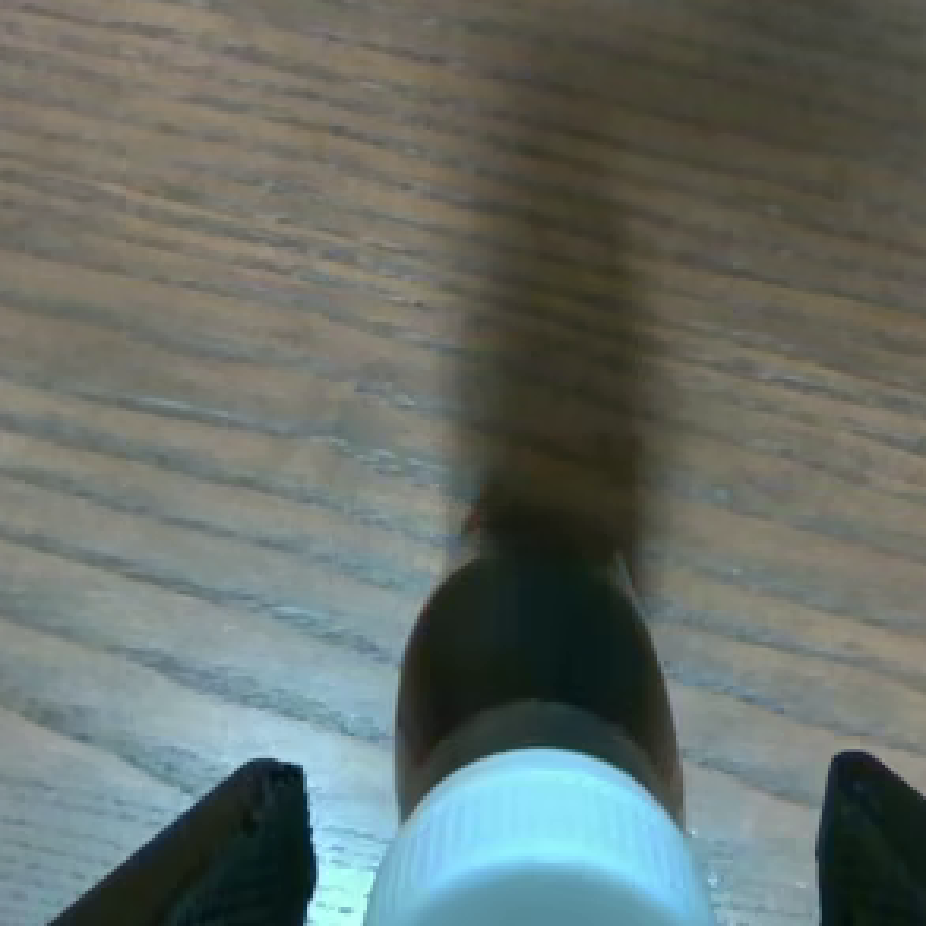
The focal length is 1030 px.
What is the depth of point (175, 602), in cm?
18.5
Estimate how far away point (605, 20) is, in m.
0.179
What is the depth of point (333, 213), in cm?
18.1
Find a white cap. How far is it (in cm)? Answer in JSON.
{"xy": [542, 914], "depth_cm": 7.3}
